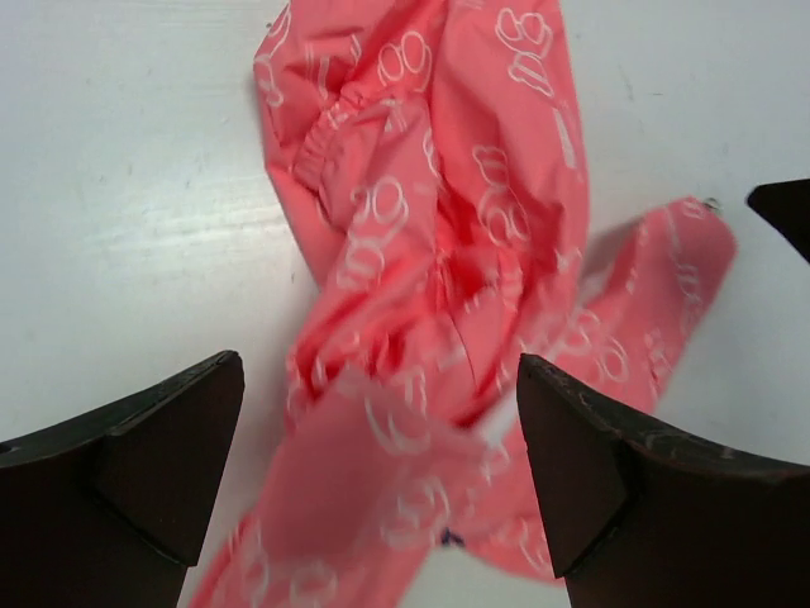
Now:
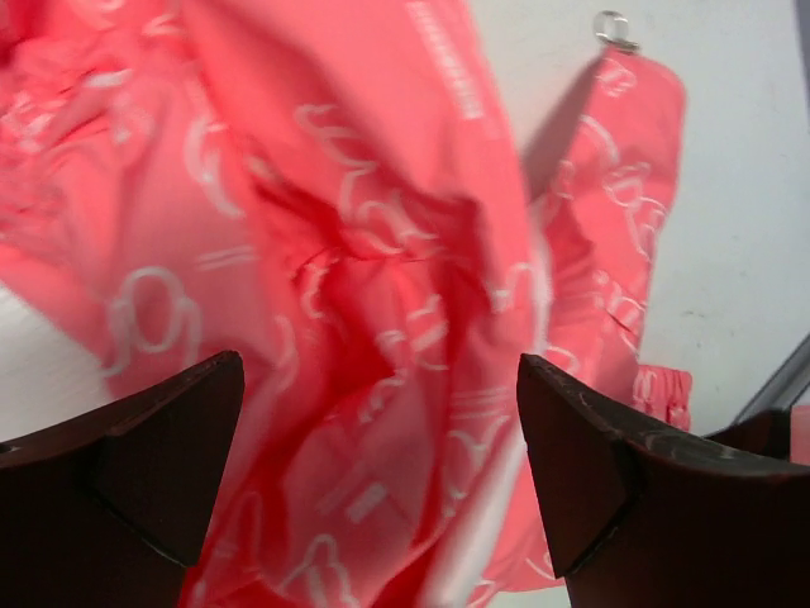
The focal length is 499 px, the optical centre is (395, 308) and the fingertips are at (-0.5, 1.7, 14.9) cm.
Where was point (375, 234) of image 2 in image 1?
[493, 231]
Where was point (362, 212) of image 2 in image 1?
[490, 215]
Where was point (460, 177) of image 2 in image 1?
[555, 193]
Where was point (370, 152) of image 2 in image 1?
[506, 178]
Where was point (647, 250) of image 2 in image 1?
[685, 333]
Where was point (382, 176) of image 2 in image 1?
[508, 194]
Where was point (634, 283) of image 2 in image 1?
[670, 349]
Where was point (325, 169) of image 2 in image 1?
[477, 184]
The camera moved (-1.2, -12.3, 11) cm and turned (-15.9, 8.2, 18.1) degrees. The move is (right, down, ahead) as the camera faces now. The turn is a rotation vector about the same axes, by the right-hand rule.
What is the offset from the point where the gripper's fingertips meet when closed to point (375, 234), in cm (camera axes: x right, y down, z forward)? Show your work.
In image 1: (493, 231)
Lens distortion: small
Without the rotation = (493, 231) rotated by (15.9, -8.2, -18.1) degrees = (373, 65)
Shift in y = 65 - 234 = -169 px
Pixels from centre = 65 - 308 = -243 px
Depth = (focal length × move down - pixels from centre × move ahead) / shift = (499 × (-12.3) - (-243) × 11) / (-169) = (-6137.7 - (-2673)) / (-169) = -3464.7 / (-169) = 20.5 cm
Right of the camera = (x - centre x) × depth / focal length = (375 - 395) × 20.5 / 499 = -0.8 cm
Down from the camera = (y - centre y) × depth / focal length = (234 - 308) × 20.5 / 499 = -3.0 cm
Offset = (right, down, depth) - fingertips = (-0.8, -3.0, 20.5) - (-0.5, 1.7, 14.9) = (-0.3, -4.7, 5.6) cm
Is that point where the fingertips would close? no
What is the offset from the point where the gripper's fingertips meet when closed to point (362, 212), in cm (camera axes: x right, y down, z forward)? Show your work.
In image 1: (490, 215)
Lens distortion: small
Without the rotation = (490, 215) rotated by (15.9, -8.2, -18.1) degrees = (365, 47)
Shift in y = 47 - 212 = -165 px
Pixels from centre = 47 - 308 = -261 px
Depth = (focal length × move down - pixels from centre × move ahead) / shift = (499 × (-12.3) - (-261) × 11) / (-165) = (-6137.7 - (-2871)) / (-165) = -3266.7 / (-165) = 19.8 cm
Right of the camera = (x - centre x) × depth / focal length = (362 - 395) × 19.8 / 499 = -1.3 cm
Down from the camera = (y - centre y) × depth / focal length = (212 - 308) × 19.8 / 499 = -3.8 cm
Offset = (right, down, depth) - fingertips = (-1.3, -3.8, 19.8) - (-0.5, 1.7, 14.9) = (-0.8, -5.5, 4.9) cm
Is that point where the fingertips would close? no
